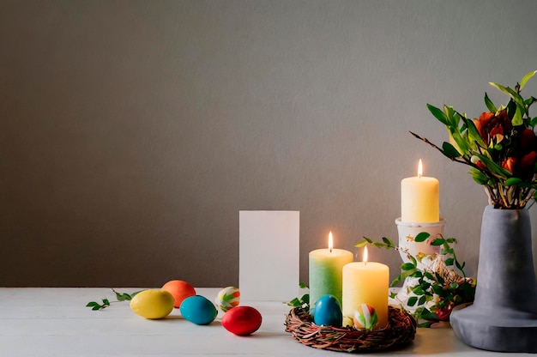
I want to know how far the flower bouquet is from the camera. Answer in meters. 1.35 meters.
How far off is the white ceramic candle holder from whoever took this picture (meters)? 1.56 meters.
Who's closer to the camera, pixel (99, 10) or the yellow pillar candle at pixel (365, 289)? The yellow pillar candle at pixel (365, 289).
Estimate the camera's range to the blank white card. Answer in meters. 1.60 meters.
what is distance between the green pillar candle at pixel (327, 272) and the yellow pillar candle at pixel (365, 289)
Answer in meters. 0.09 meters.
camera to the green pillar candle at pixel (327, 272) distance pls
Answer in meters. 1.47 meters.
how far apart the white ceramic candle holder at pixel (416, 251) and pixel (379, 141)
Answer in meters. 0.30 meters.
If I'm looking through this camera, how far away is pixel (379, 141) (meters)? 1.79 meters.
